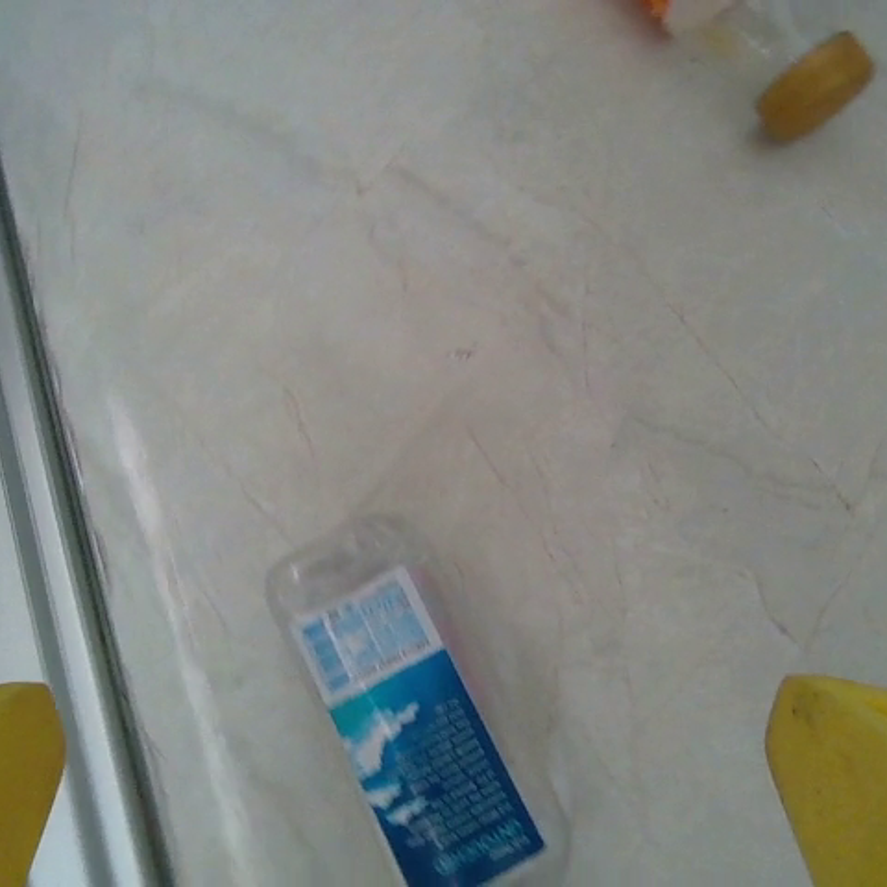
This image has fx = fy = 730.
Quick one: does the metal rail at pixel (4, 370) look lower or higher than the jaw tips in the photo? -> higher
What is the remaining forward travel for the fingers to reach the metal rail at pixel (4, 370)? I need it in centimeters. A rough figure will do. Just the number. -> 22
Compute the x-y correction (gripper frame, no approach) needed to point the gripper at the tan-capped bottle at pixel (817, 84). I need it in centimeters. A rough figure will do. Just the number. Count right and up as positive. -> 16, 8
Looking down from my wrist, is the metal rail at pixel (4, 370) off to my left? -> yes
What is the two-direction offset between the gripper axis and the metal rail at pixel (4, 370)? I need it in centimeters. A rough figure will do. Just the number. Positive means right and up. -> -17, -3
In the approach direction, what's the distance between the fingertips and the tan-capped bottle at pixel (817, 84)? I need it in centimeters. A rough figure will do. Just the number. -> 24
